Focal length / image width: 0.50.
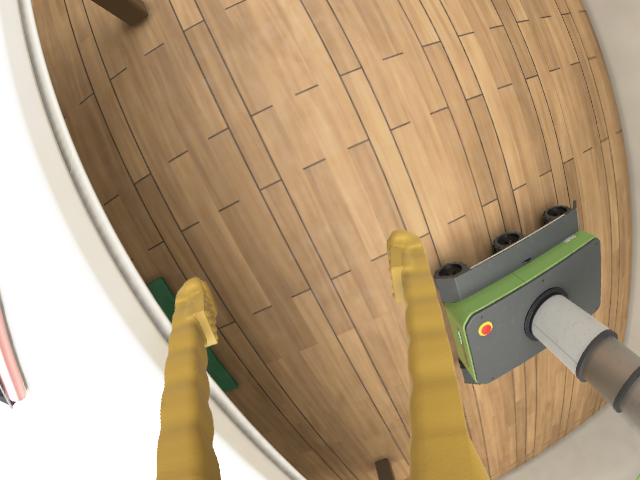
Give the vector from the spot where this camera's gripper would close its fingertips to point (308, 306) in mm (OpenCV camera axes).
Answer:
(-26, 197, 859)

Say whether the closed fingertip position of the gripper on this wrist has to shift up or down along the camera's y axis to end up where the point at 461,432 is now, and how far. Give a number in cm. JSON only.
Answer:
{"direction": "down", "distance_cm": 2.0}

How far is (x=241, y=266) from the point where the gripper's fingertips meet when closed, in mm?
839

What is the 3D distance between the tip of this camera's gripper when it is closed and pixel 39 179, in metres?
0.21

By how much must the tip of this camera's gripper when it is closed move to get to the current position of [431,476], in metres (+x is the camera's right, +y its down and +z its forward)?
(0.032, 0.024, -0.127)

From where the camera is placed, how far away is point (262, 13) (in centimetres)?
76.4

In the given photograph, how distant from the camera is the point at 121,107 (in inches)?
31.62

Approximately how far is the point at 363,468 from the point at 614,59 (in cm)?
221.5

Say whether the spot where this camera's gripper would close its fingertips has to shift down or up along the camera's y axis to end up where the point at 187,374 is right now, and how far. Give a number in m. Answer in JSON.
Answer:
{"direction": "down", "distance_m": 0.025}

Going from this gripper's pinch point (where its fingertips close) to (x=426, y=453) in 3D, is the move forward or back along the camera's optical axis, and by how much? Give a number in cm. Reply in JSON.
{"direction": "back", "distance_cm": 12.2}

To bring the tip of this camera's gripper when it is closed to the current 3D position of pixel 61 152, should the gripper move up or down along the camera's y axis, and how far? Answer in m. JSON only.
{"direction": "up", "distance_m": 0.095}

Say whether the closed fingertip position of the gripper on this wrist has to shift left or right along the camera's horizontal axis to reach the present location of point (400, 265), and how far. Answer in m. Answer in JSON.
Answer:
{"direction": "right", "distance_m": 0.046}

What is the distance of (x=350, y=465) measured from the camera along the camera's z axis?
1.31 meters

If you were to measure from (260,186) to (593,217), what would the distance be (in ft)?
4.45

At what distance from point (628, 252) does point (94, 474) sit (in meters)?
2.07

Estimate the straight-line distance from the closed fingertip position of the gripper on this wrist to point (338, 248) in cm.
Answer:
81.3

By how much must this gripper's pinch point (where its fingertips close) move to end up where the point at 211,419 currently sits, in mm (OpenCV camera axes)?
(-22, 36, -87)

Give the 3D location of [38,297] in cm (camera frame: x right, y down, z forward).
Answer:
(-23.4, 4.8, 19.3)

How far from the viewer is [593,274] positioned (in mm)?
823

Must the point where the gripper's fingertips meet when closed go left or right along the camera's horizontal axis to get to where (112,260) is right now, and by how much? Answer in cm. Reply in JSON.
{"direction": "left", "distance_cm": 16.3}
